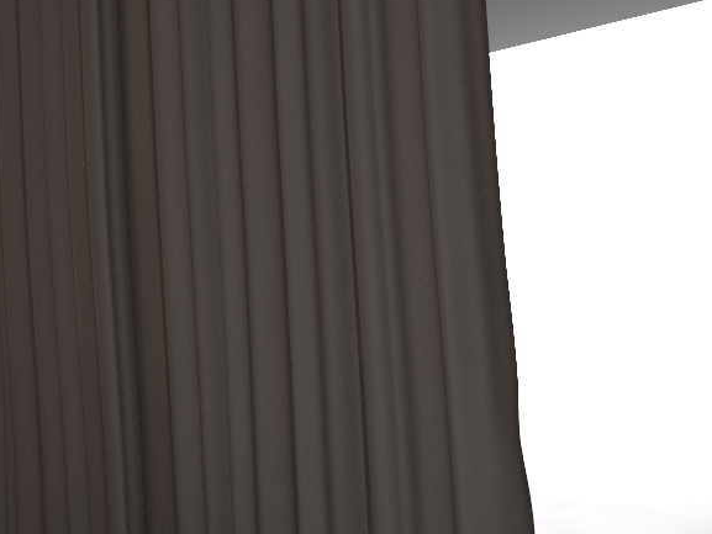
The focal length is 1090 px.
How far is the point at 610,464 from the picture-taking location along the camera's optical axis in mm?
5707

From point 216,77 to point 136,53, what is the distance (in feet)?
0.68

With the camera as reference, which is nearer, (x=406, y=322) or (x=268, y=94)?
(x=406, y=322)

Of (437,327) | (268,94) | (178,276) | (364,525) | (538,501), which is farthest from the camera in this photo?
(538,501)

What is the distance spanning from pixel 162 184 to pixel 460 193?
18.9 inches

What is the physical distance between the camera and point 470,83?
110cm

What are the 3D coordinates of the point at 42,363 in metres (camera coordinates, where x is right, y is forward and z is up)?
(-0.48, 1.64, -0.15)

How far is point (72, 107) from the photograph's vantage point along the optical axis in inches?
62.4

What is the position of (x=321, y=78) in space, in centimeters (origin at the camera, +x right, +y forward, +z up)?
(-4, 126, 22)

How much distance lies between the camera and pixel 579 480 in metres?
5.22

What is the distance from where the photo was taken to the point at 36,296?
165 centimetres

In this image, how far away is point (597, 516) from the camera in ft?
14.2

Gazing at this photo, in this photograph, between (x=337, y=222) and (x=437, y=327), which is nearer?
(x=437, y=327)

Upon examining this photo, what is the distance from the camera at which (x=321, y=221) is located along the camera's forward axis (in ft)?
4.10

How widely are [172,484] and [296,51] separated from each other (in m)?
0.59

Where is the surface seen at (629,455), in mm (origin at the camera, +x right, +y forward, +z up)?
(1487, 5999, -1028)

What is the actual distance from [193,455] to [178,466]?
0.02 metres

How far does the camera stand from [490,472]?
43.3 inches

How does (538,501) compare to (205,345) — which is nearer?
(205,345)

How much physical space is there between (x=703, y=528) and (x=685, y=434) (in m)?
2.93

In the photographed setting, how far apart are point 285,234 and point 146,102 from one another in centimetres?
34

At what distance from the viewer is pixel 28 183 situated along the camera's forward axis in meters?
1.66

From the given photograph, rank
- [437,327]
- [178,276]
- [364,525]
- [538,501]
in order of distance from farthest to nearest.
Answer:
[538,501]
[178,276]
[364,525]
[437,327]
